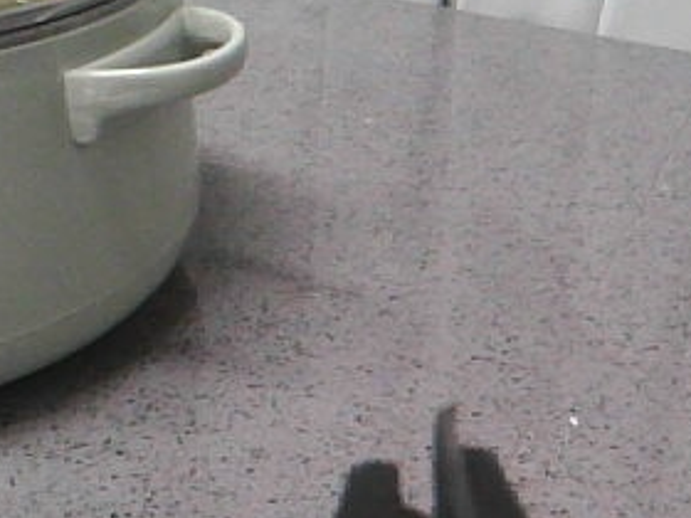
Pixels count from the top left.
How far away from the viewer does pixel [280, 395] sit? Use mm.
Depth: 442 millimeters.

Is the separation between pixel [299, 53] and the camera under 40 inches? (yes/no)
Yes

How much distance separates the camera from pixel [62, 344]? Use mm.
About 423 millimeters.

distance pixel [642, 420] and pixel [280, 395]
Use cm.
Roughly 13.1 centimeters.

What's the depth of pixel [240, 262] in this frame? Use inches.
Roughly 20.6 inches.

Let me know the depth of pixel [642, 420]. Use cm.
I'd estimate 43.7 centimeters.

